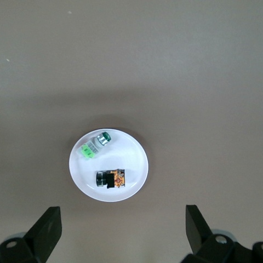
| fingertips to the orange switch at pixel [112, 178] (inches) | 13.1 |
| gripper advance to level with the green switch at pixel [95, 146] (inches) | 12.1 |
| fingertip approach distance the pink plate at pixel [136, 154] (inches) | 13.2 |
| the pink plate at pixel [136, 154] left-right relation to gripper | right |
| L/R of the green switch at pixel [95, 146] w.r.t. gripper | left |
